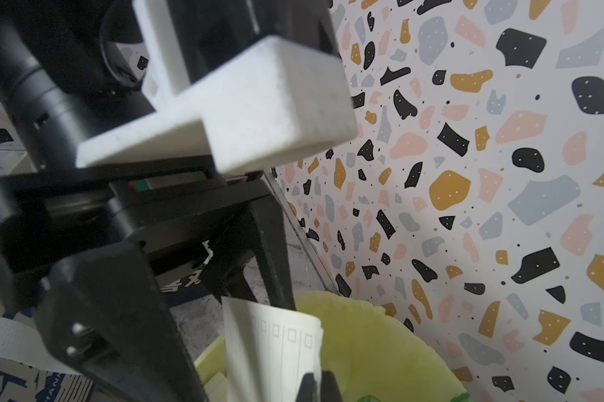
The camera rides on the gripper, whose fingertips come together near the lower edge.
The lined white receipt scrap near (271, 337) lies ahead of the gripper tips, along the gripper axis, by 2.1cm.
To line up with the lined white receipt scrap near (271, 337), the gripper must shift left.
